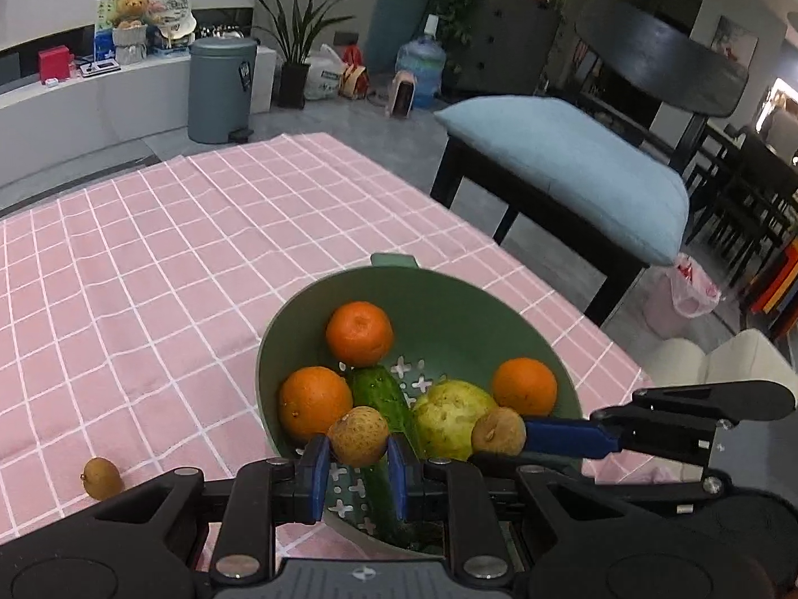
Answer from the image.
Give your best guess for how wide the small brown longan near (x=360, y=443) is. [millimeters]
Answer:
22
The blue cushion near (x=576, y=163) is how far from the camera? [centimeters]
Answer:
52
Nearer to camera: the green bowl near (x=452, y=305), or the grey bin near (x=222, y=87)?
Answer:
green bowl
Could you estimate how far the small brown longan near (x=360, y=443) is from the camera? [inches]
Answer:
6
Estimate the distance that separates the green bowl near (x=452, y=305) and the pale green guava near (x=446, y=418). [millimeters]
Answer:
95
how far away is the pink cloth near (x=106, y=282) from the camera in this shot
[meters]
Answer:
0.33
